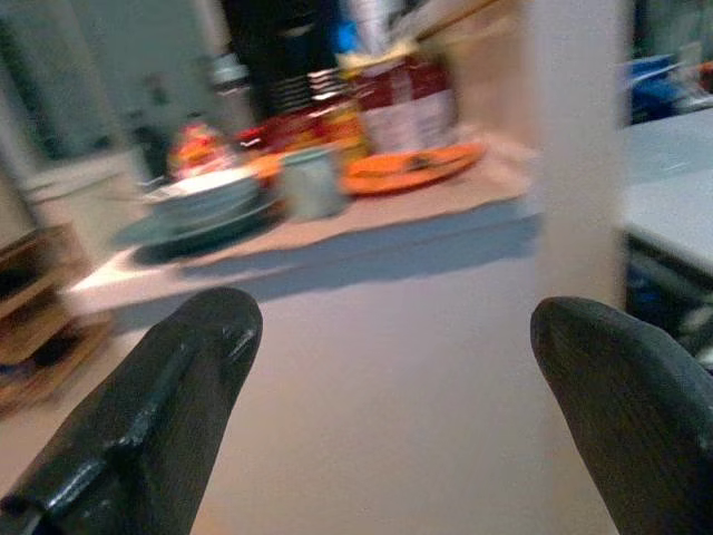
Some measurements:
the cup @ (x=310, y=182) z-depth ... 54.9 centimeters
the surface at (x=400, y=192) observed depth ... 59.8 centimeters
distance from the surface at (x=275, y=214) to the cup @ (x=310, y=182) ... 10.0 centimeters
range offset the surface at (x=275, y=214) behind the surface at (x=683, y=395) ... 56.4 centimeters
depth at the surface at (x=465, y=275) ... 56.1 centimeters
